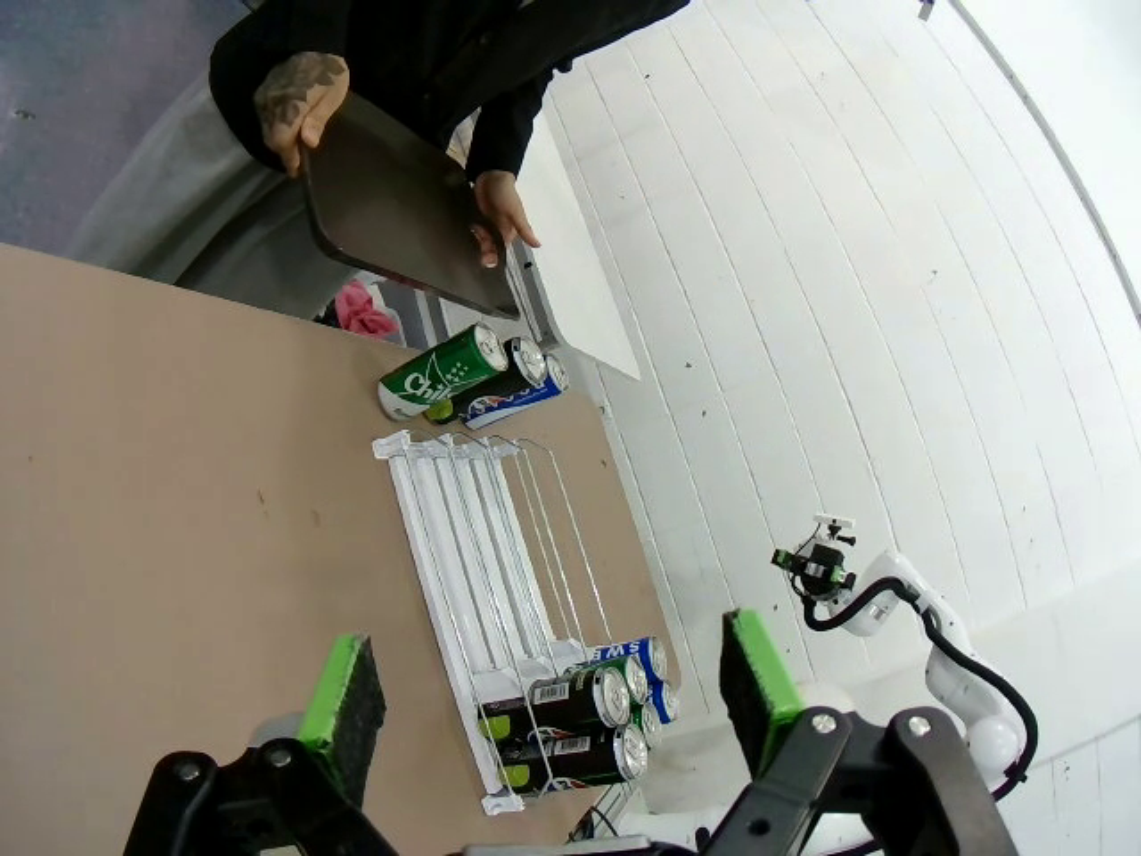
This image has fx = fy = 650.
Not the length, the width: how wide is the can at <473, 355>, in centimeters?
4.7 cm
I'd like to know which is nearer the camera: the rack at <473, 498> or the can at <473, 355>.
The can
